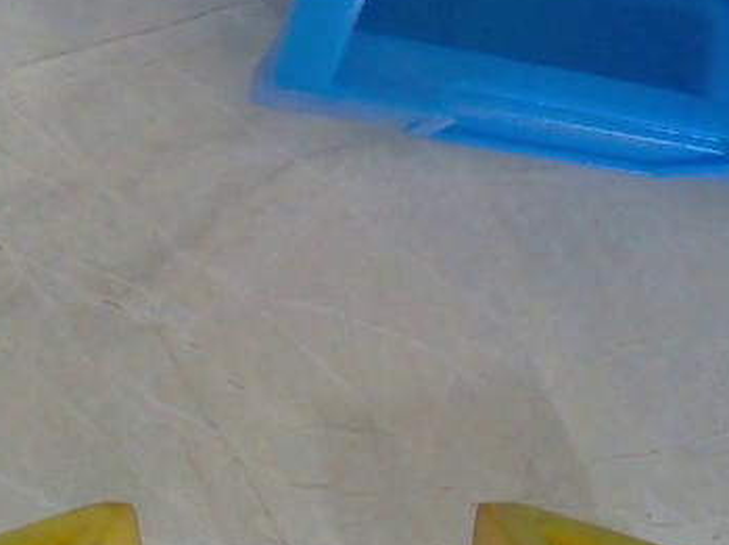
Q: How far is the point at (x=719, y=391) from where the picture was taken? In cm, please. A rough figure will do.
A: The camera is 26 centimeters from the point at (x=719, y=391).
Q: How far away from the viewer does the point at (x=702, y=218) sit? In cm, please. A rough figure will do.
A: I'd estimate 26 centimeters.
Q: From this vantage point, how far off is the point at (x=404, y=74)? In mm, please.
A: It's roughly 171 millimeters from the lens.
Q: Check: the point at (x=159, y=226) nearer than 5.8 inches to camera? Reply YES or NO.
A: NO
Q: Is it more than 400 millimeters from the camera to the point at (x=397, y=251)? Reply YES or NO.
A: NO
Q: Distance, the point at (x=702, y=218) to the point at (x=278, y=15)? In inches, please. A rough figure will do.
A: Estimated: 6 inches.
